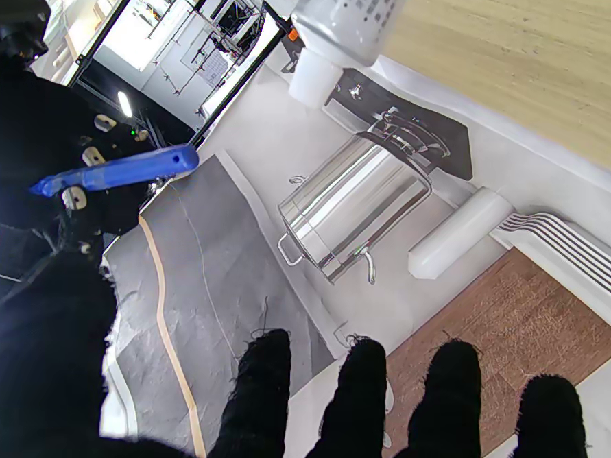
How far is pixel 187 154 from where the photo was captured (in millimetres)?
199

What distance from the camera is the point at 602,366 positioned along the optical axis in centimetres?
39.6

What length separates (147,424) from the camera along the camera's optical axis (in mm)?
796

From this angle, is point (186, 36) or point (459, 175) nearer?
point (459, 175)

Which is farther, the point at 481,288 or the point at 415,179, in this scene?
the point at 415,179

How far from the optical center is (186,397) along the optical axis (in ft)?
2.464

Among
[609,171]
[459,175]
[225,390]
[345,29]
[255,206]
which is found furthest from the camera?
[255,206]

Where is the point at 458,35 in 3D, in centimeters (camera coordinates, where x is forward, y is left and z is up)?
(47.6, -19.3, 24.3)

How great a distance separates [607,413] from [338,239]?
0.440 meters

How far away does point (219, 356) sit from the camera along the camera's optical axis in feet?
2.414

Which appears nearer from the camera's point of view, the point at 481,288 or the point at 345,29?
the point at 345,29

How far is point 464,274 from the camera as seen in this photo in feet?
1.706

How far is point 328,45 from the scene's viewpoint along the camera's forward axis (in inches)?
5.13

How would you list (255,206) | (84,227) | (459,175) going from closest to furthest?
(84,227), (459,175), (255,206)

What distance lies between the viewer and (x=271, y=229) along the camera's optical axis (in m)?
0.812

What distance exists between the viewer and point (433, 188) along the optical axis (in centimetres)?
61.2

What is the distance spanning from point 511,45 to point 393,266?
32.6cm

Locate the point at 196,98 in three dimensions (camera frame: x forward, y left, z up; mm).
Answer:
(4994, 1398, 1676)

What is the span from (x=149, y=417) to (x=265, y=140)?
70.6 centimetres

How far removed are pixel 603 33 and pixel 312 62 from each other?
0.296 meters

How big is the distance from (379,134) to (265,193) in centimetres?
29.9

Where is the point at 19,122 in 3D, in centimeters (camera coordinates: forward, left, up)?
(24.7, 18.1, 6.7)

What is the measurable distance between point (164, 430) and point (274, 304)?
0.359 metres
